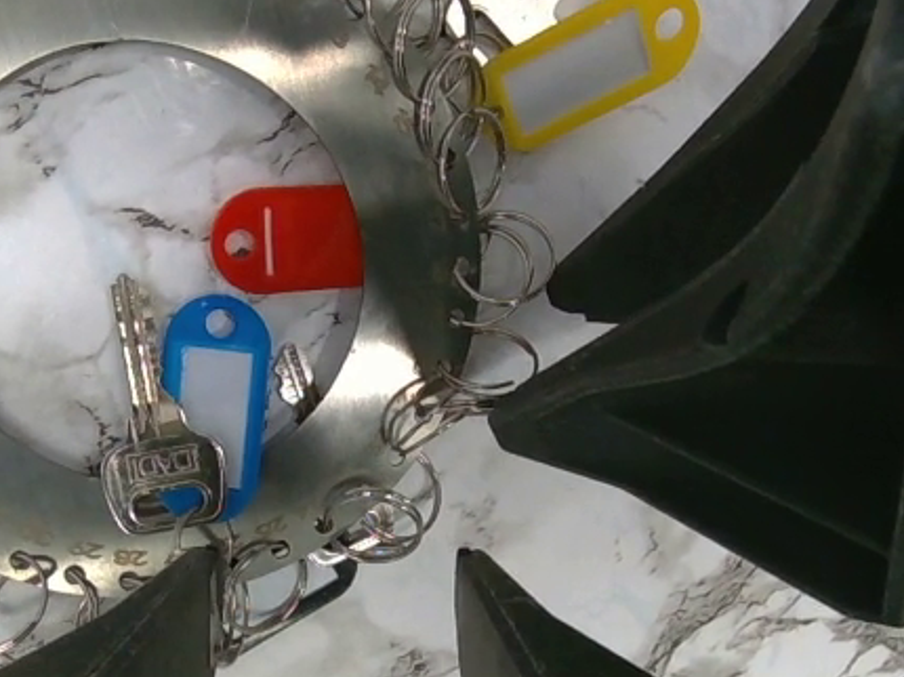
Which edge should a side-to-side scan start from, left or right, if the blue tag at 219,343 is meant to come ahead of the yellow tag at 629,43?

Left.

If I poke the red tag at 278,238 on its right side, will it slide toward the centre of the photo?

No.

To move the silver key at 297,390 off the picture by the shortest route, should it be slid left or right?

Left.

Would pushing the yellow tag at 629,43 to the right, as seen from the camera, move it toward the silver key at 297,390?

No.

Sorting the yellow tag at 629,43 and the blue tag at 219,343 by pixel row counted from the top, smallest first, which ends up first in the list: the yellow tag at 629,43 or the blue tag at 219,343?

The yellow tag.

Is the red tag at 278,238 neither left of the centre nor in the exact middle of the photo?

No.

